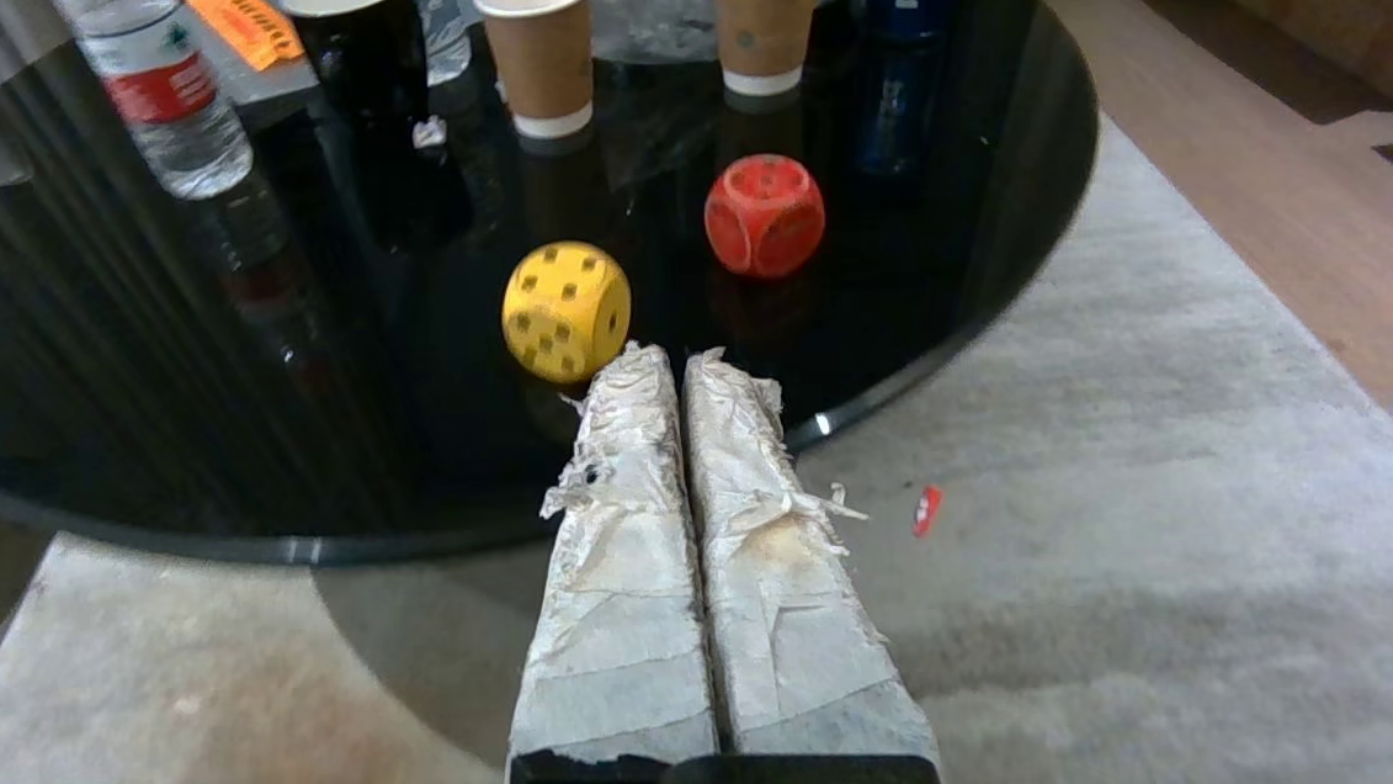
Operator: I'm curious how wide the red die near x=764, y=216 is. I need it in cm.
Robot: 6.6 centimetres
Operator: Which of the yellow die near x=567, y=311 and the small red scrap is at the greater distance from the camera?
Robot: the small red scrap
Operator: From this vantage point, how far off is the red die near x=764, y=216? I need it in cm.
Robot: 41.9 centimetres
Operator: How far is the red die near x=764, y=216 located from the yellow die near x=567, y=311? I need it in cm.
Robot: 12.4 centimetres
